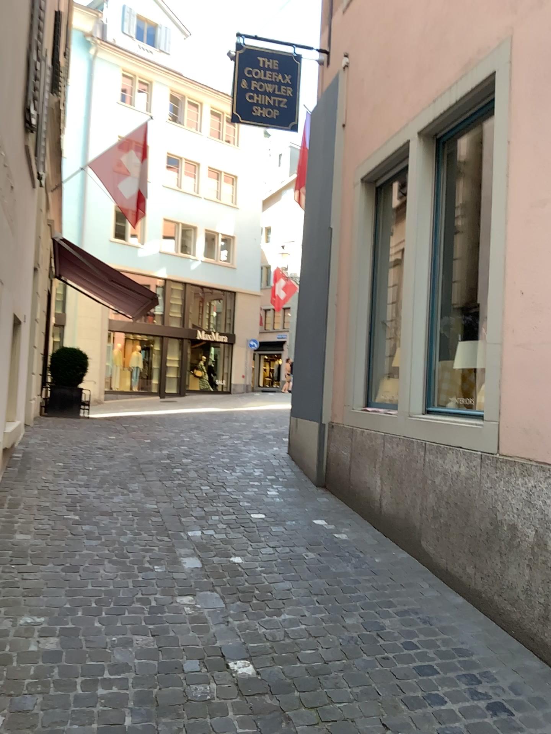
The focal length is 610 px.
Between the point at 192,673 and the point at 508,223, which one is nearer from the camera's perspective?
the point at 192,673

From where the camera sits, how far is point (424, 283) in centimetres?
435

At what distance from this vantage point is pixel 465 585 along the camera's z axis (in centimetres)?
340

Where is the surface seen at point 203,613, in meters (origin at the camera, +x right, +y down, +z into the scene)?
(-0.36, 1.23, 3.03)

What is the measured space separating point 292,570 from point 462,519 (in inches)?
40.8

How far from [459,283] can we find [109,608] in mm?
3226

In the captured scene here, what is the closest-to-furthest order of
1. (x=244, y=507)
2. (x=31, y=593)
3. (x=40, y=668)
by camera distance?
(x=40, y=668) < (x=31, y=593) < (x=244, y=507)

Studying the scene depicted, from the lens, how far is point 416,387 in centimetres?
435

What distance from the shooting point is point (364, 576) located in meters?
3.62

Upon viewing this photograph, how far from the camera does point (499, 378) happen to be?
3.28 meters

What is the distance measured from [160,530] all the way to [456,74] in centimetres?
351

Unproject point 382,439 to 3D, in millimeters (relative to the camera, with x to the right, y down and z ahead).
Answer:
(796, 560, 4648)

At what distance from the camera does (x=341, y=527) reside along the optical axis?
4.51 meters

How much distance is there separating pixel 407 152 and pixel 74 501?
11.8 ft

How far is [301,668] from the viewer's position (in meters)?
2.63

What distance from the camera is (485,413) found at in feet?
11.5

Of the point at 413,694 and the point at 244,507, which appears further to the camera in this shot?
the point at 244,507

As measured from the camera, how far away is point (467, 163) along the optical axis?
14.6 ft

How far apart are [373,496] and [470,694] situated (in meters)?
2.23

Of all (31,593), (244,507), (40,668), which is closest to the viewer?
(40,668)

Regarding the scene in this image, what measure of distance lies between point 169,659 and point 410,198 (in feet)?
11.1

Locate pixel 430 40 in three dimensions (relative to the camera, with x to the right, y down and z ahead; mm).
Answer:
(1080, -2281, 4305)
